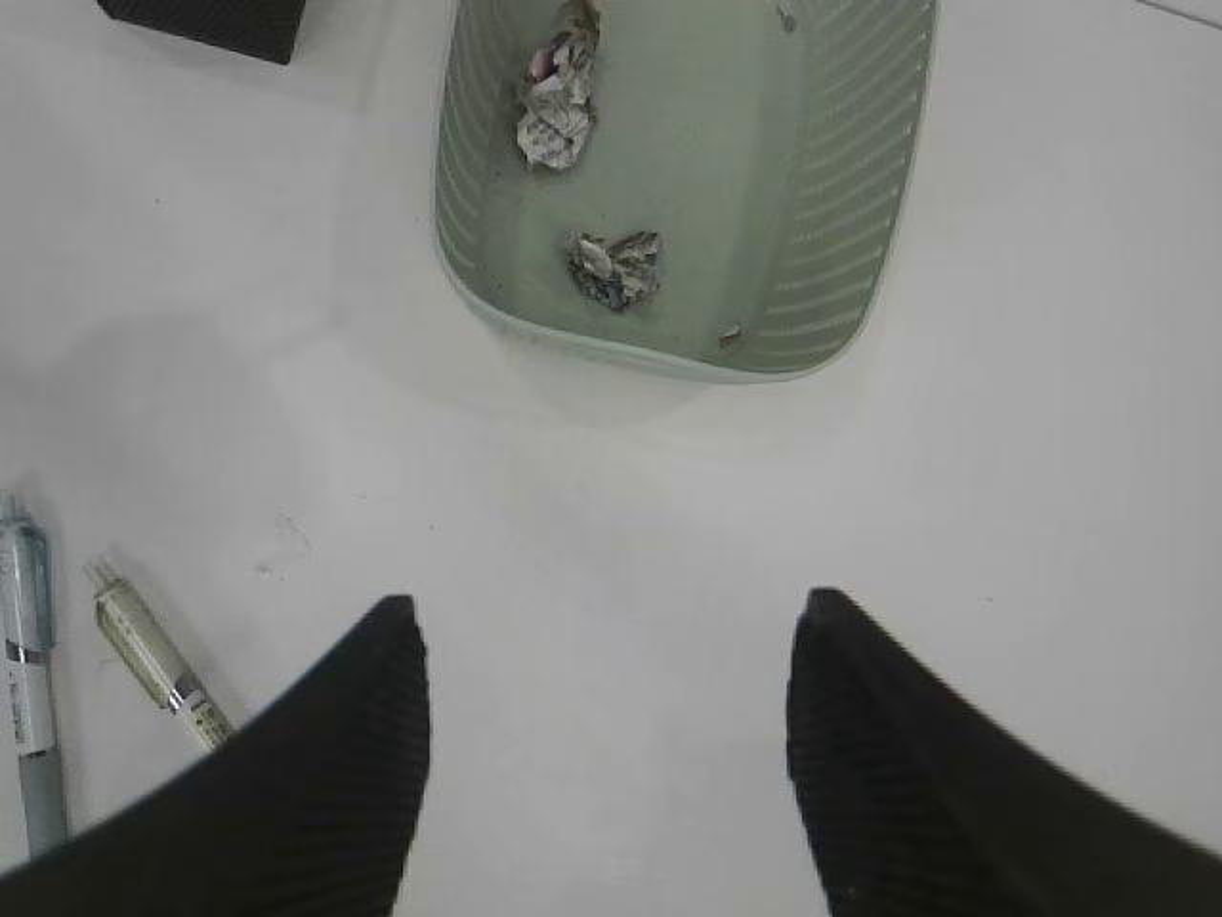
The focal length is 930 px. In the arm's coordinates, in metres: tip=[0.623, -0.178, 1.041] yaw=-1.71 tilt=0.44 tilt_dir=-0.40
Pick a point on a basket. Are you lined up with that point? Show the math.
Basket: pixel (841, 230)
Where the gripper would land: (518, 483)
Gap right in the image ≈ 0.120 m
Gap up in the image ≈ 0.096 m
Image right, in the arm's axes = (cos(yaw), sin(yaw)) = (cos(-1.71), sin(-1.71)) = (-0.139, -0.990)
Image up, in the arm's axes = (-sin(yaw), cos(yaw)) = (0.990, -0.139)
Move = gap right * image right + gap up * image up = 0.120 * (-0.139, -0.990) + 0.096 * (0.990, -0.139) = (0.078, -0.132) m
Target = tip + move = (0.623, -0.178) + (0.078, -0.132) = (0.701, -0.310) m
Distance to move = sqrt(0.078^2 + (-0.132)^2) = 0.153 m
Lined up (within 0.02 m)? 0.153 >= 0.02, so no
